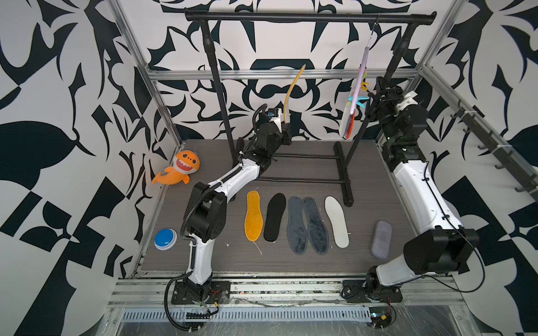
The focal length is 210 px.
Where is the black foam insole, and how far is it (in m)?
(276, 203), 0.979 m
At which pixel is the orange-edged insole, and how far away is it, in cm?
(334, 209), 96.2 cm
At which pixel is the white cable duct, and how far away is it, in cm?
(232, 313), 71.8 cm
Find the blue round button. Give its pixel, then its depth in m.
(162, 240), 0.846 m
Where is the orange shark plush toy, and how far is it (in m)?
(186, 162), 1.025 m
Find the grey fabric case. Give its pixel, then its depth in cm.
(382, 242), 83.9 cm
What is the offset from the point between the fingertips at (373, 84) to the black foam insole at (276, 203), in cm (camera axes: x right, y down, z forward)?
-29.9, 43.5, 29.9
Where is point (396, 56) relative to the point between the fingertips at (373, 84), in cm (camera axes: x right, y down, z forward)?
5.0, -7.0, -4.3
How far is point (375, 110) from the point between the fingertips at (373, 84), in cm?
10.4
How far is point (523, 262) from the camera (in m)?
0.571
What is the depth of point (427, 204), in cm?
46.7
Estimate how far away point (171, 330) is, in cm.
68.7
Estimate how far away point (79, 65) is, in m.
0.620
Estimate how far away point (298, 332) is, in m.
0.688
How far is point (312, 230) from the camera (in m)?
0.899
